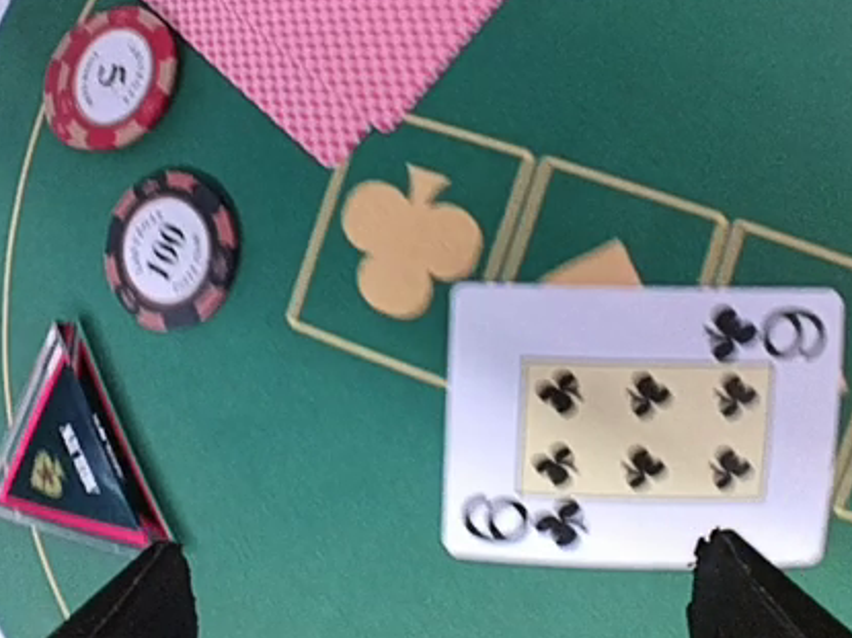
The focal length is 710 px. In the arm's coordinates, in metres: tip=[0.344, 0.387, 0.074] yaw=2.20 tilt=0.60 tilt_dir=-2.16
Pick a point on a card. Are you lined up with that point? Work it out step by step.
Card: at (627, 421)
Spot straight below the gripper: (505, 484)
Offset right in the picture ~ 0.026 m
Offset up in the picture ~ 0.014 m
Picture right, in the arm's axes = (cos(yaw), sin(yaw)) = (cos(2.20), sin(2.20)) = (-0.589, 0.808)
Picture up, in the arm's axes = (-sin(yaw), cos(yaw)) = (-0.808, -0.589)
Move = offset right * picture right + offset up * picture up = 0.026 * (-0.589, 0.808) + 0.014 * (-0.808, -0.589) = (-0.027, 0.013) m
New position = tip + move = (0.344, 0.387) + (-0.027, 0.013) = (0.317, 0.400) m
Length of the move = sqrt((-0.027)**2 + 0.013**2) = 0.030 m
Lined up (within 0.02 m)? 0.030 >= 0.02, so no
